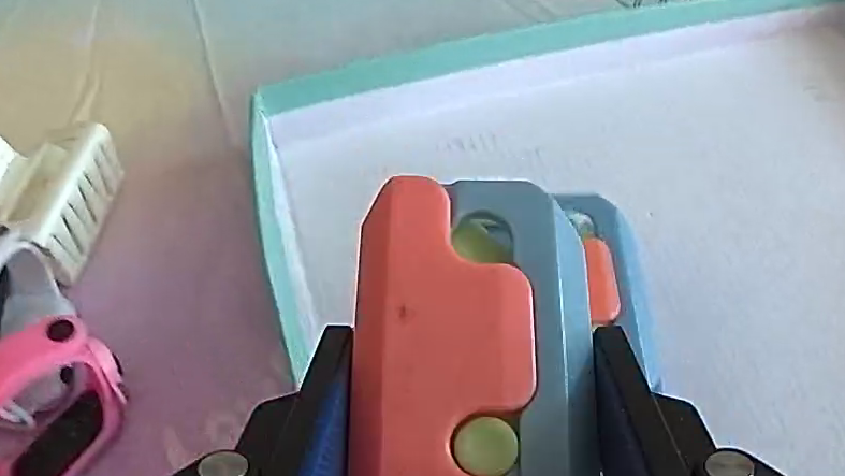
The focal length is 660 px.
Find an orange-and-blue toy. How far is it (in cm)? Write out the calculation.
Location: (484, 283)
Opposite edges: (352, 368), (593, 380)
Span in pixels = sqrt((593 - 352)^2 + (380 - 368)^2) = 241 px
True span: about 4.0 cm
Depth = focal length * true span / span in pixels = 660 * 4.0 / 241 = 11.0 cm
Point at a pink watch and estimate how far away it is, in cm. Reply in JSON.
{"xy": [49, 350], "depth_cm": 14.0}
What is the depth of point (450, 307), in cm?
10.8
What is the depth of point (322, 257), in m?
0.21
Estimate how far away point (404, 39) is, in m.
0.27
